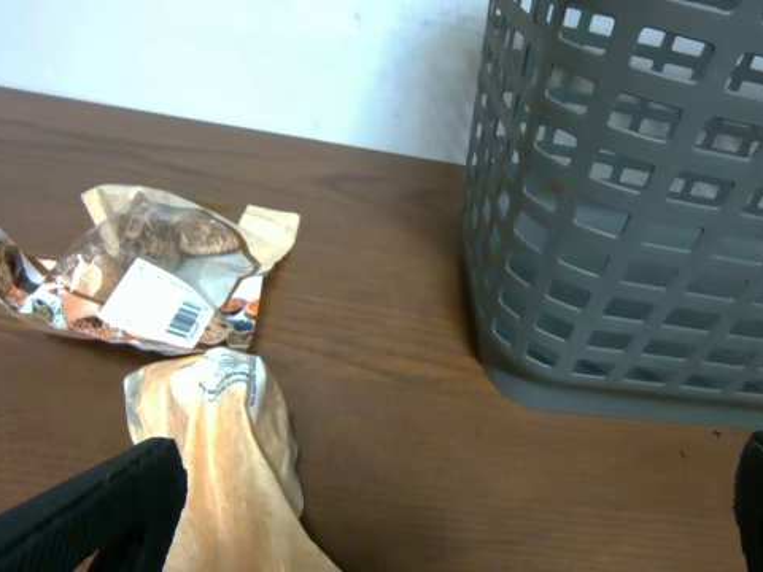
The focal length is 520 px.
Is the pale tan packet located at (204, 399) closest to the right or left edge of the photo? left
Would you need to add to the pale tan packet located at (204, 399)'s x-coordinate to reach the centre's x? yes
